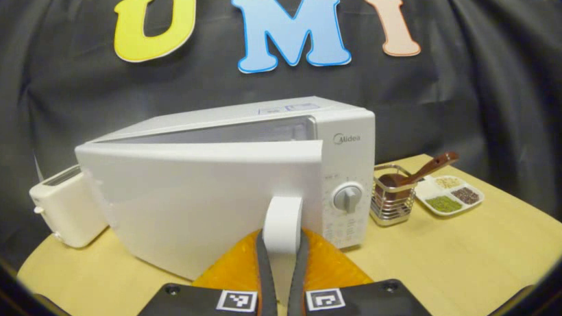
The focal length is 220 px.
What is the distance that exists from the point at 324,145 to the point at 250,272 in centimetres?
20.3

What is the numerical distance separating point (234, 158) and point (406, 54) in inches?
33.21

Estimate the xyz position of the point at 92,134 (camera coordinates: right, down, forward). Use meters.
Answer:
(-0.654, -0.063, 0.550)

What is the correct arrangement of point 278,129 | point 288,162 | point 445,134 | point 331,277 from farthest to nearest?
1. point 445,134
2. point 278,129
3. point 288,162
4. point 331,277

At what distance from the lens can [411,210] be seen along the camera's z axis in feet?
1.46

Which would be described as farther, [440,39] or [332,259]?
[440,39]

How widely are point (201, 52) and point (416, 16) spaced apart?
0.89 metres

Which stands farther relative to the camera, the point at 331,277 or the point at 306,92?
the point at 306,92

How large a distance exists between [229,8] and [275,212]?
2.377ft

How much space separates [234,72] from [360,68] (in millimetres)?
422

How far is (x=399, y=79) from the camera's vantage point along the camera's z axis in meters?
0.67

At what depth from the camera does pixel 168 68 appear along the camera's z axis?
559 millimetres

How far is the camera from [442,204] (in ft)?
1.35

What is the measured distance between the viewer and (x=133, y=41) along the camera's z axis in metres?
0.49

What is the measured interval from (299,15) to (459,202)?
0.79 metres

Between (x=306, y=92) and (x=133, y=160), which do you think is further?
(x=306, y=92)

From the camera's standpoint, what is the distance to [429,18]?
605 millimetres

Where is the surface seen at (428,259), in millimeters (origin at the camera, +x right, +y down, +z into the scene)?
(260, 219, 288)

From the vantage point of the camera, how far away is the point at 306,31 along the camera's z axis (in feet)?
1.98

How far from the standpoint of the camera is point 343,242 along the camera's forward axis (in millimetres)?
346

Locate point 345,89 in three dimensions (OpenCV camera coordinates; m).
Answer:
(0.216, -0.253, 0.669)

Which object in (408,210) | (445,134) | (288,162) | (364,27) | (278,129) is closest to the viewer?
(288,162)

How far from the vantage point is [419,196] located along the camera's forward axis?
0.46 metres
